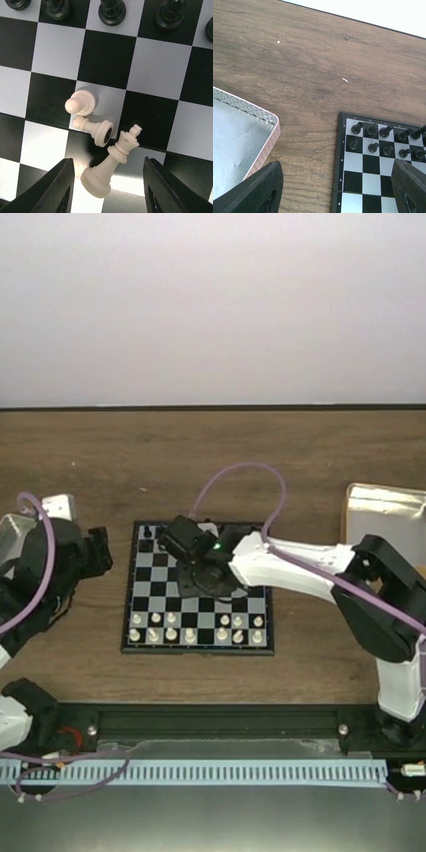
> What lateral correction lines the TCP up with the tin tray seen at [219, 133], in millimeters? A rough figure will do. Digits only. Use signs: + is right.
-193
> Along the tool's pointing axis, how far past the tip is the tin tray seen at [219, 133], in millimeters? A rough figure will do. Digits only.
167
